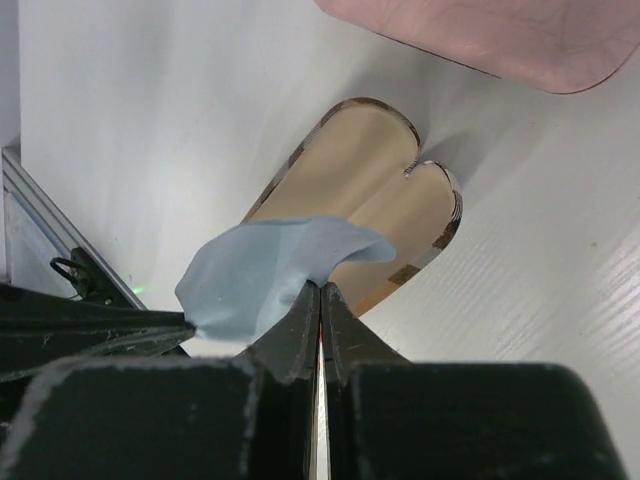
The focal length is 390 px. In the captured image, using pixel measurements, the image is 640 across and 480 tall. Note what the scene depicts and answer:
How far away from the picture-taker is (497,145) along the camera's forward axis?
8.25 inches

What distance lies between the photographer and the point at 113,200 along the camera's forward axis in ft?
1.465

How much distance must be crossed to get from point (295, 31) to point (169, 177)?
7.56 inches

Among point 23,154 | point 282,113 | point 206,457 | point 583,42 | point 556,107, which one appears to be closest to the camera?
point 206,457

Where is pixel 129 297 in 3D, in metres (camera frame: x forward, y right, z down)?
(0.478, -0.240, 0.067)

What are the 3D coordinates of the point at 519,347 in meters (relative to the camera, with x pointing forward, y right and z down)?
(0.232, 0.117, 0.063)

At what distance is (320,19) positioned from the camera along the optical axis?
0.247 m

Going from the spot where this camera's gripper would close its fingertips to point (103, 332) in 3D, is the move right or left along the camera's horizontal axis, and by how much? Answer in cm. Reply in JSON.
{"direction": "left", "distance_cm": 10.1}

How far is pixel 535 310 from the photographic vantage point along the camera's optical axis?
22.1 cm

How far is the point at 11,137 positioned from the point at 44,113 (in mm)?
134

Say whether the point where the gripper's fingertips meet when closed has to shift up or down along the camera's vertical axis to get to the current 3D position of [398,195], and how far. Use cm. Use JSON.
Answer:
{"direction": "up", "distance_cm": 4.7}

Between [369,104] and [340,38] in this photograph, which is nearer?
[369,104]

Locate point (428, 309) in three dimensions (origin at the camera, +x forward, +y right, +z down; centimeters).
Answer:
(26.0, 6.9, 4.4)

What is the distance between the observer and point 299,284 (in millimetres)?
156

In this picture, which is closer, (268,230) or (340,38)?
(268,230)

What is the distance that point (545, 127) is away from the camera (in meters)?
0.195

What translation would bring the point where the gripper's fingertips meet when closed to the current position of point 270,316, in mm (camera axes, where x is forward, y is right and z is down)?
(34, -24, 18)

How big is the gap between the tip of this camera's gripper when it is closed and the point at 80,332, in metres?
0.111

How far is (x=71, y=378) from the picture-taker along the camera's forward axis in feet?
0.108

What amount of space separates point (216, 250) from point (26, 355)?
0.089 m

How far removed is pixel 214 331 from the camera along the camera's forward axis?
0.211 meters

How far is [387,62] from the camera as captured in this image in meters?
0.231

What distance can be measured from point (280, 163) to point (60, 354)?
7.38 inches

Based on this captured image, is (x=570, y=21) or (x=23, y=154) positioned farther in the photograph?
(x=23, y=154)

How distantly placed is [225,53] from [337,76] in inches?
4.09

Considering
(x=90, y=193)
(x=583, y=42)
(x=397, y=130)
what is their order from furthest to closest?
1. (x=90, y=193)
2. (x=397, y=130)
3. (x=583, y=42)

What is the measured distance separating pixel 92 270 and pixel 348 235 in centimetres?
45.7
